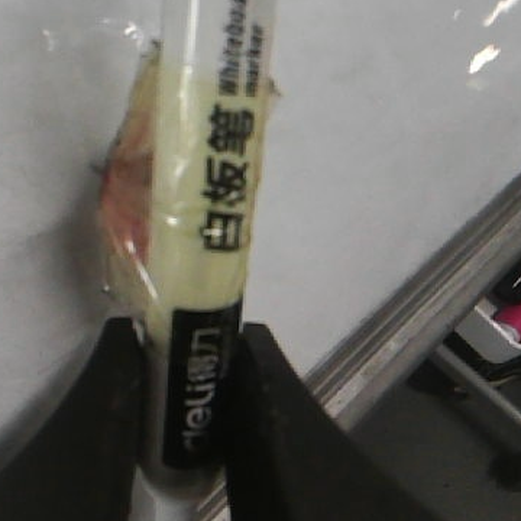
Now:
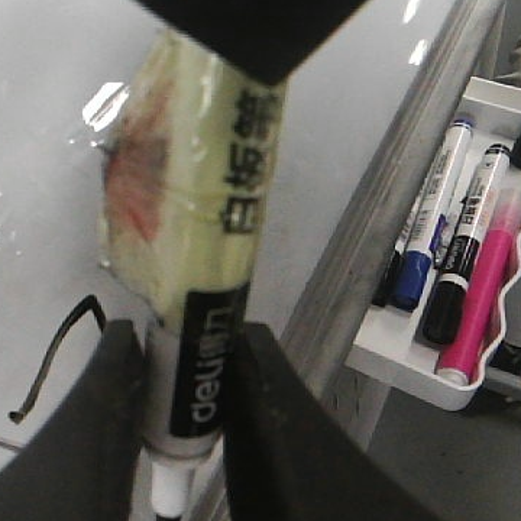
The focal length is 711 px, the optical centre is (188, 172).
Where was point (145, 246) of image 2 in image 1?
moved
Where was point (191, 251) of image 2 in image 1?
moved
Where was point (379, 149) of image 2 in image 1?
out of view
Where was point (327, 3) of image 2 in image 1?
moved
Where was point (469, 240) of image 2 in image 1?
out of view
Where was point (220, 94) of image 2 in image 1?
moved
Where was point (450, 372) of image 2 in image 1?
[507, 329]
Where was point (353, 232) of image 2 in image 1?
out of view
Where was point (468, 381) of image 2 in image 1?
[519, 343]
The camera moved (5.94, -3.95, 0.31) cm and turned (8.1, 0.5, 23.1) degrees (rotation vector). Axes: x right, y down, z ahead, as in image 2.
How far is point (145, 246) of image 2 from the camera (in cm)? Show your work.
Same point in image 1: it moved, so can't triangulate
Depth by eye ≈ 9.3 cm
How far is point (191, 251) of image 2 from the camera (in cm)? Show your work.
Same point in image 1: it moved, so can't triangulate
Depth by eye ≈ 8.5 cm
